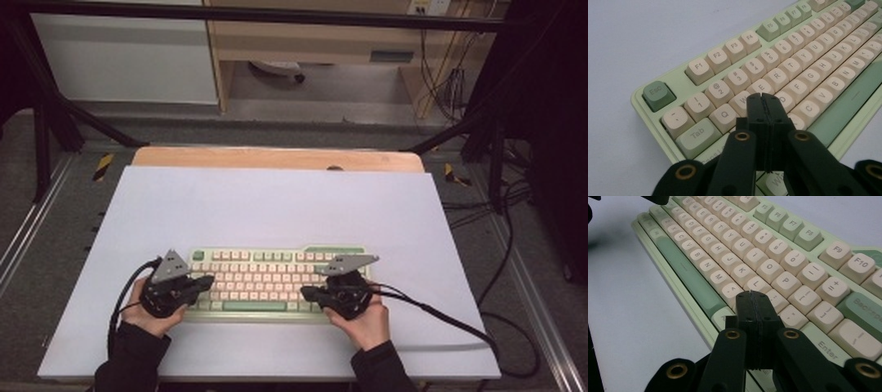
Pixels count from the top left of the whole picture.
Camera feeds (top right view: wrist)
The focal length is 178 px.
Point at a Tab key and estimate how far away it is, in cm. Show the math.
Position in the image: (696, 135)
Opposite edges: (682, 150), (714, 126)
Span in pixels = sqrt((714 - 682)^2 + (150 - 126)^2) = 40 px
True span: about 2.6 cm
Distance = focal length * true span / span in pixels = 178 * 2.6 / 40 = 11.6 cm
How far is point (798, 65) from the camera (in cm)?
16.0
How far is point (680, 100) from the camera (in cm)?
13.8
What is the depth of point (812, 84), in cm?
15.1
